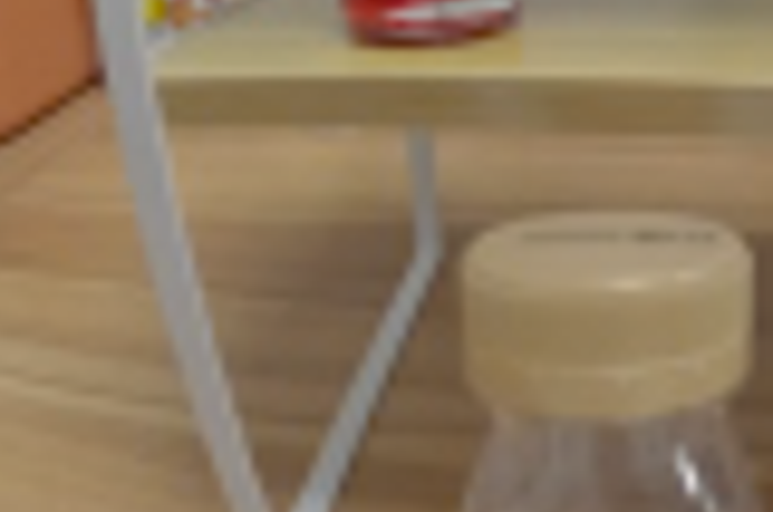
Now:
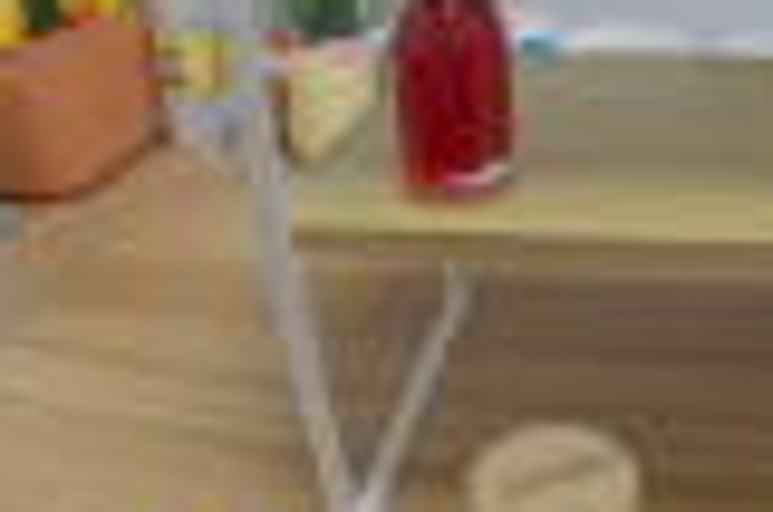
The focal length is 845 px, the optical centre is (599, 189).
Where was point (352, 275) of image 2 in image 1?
[297, 225]
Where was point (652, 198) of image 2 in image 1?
[747, 41]
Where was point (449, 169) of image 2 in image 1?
out of view
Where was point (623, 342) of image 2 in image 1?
hidden
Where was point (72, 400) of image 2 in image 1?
out of view
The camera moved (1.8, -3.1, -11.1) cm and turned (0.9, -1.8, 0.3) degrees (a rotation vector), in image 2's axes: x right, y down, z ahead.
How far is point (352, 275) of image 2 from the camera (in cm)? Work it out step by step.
Same point in image 1: (297, 225)
Lens distortion: too large to triangulate
Depth by eye ≈ 54.3 cm
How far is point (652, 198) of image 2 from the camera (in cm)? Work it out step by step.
Same point in image 1: (747, 41)
Lens distortion: small
With the camera's turn undone = (747, 41) rotated by (-0.9, 1.8, -0.3) degrees = (773, 53)
Disparity in y = 53 - 198 = -145 px
Pixels from centre = 53 - 189 = -136 px
Depth = (focal length × move down - pixels from centre × move ahead) / disparity = (845 × (-3.1) - (-136) × (-11.1)) / (-145) = (-2619.5 - 1509.6) / (-145) = -4129.1 / (-145) = 28.5 cm
